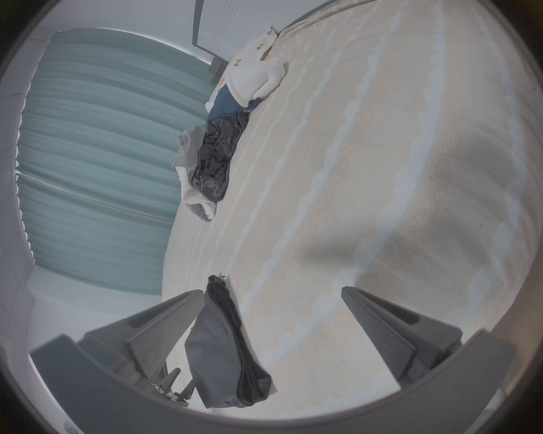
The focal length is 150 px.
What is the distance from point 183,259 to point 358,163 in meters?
0.66

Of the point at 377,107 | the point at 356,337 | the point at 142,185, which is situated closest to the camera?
the point at 356,337

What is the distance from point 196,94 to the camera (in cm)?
110.1

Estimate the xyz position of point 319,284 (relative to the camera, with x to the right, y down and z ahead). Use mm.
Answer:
(41, 57, 121)

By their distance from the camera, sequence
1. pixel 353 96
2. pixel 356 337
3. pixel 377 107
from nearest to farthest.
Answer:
pixel 356 337 → pixel 377 107 → pixel 353 96

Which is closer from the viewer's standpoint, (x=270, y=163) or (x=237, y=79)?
(x=270, y=163)

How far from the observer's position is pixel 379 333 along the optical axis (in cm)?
4.9

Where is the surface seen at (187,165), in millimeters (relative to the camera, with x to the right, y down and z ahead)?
(-195, -120, 314)

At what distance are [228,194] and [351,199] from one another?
10.53 inches

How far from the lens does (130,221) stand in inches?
53.66

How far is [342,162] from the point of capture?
13.0 centimetres

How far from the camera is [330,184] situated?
13.6 cm

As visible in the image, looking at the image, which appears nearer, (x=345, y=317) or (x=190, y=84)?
(x=345, y=317)

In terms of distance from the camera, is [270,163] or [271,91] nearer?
[270,163]

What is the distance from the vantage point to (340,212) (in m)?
0.12

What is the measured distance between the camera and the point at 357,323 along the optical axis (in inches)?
3.44

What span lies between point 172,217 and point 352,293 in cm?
197.0

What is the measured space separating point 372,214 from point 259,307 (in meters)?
0.16

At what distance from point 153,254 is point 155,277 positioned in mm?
478

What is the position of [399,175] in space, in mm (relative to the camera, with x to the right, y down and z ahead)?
(94, -30, 89)

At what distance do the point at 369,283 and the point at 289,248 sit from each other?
84mm

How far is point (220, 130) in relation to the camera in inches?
13.98

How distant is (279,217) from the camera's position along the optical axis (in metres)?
0.18
